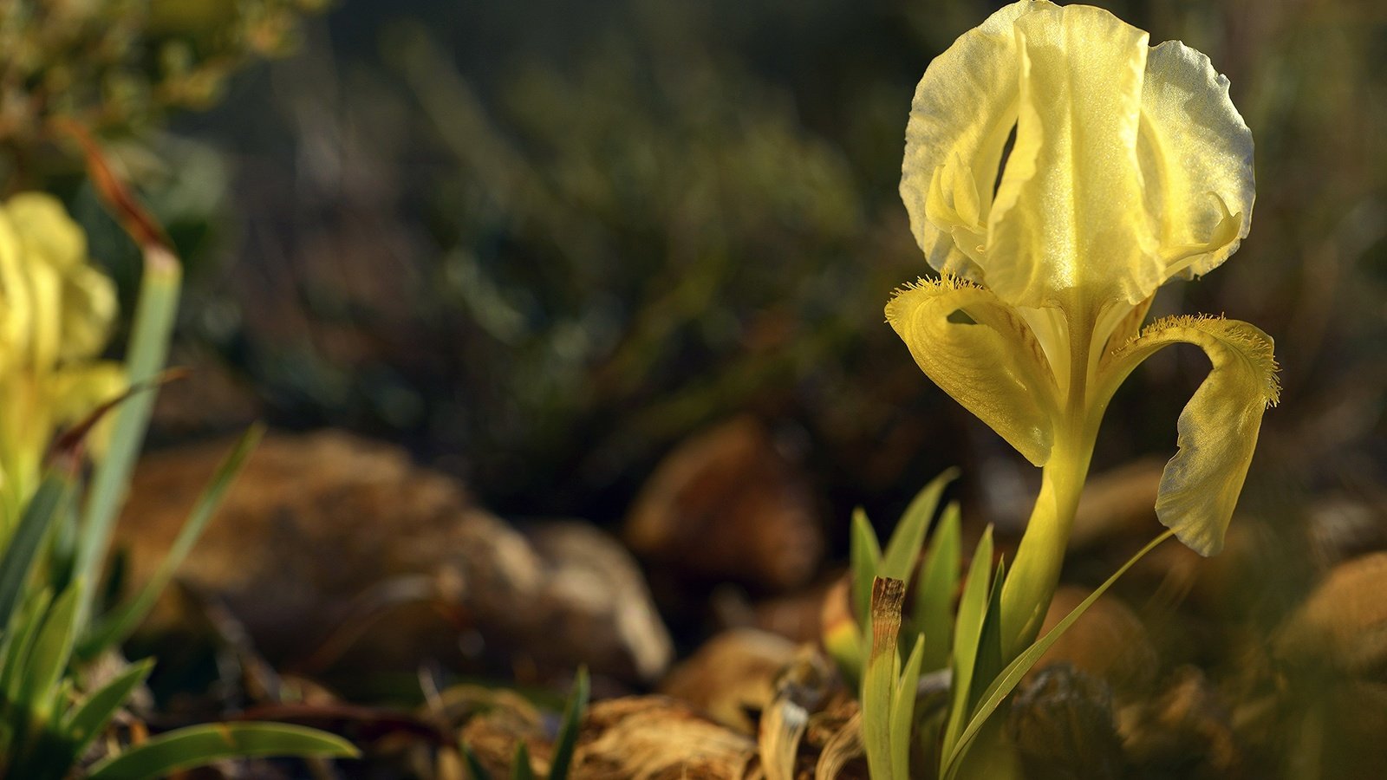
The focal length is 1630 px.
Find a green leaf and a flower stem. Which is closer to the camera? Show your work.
Green leaf: at (129, 415), depth ≈ 30.5 cm
Flower stem: at (1051, 504), depth ≈ 21.3 cm
Depths: 21.3 < 30.5
Answer: flower stem
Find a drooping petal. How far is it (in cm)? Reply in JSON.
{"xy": [1207, 422], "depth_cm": 20.3}
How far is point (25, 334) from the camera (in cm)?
29.0
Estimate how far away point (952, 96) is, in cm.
20.2
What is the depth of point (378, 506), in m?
0.39
